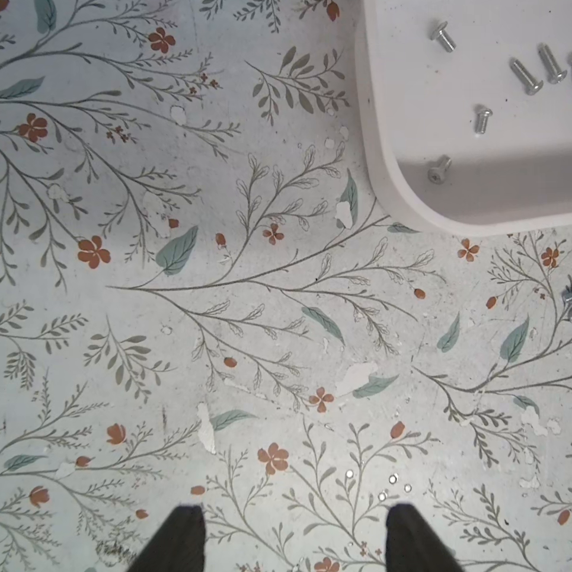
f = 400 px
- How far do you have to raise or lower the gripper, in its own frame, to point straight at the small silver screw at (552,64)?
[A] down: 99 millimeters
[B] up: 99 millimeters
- B
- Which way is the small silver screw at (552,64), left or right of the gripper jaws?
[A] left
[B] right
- B
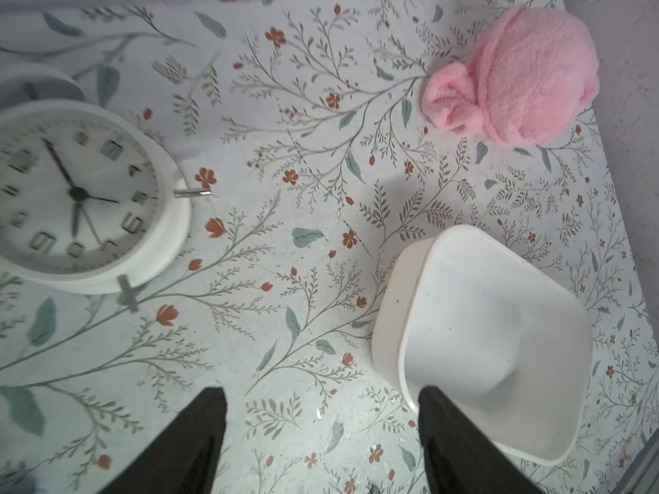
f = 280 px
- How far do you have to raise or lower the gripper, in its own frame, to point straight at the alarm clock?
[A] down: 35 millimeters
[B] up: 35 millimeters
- B
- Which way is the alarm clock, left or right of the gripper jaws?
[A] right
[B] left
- B
